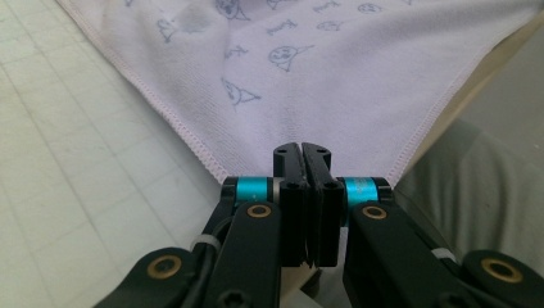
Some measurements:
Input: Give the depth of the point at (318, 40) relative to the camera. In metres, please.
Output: 0.175 metres
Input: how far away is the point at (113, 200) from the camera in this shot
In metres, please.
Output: 0.114 metres
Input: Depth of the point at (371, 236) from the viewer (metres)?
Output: 0.063 metres
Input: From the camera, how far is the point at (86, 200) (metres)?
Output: 0.113 metres
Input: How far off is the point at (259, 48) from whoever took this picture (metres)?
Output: 0.171 metres
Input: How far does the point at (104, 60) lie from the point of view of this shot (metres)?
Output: 0.166 metres
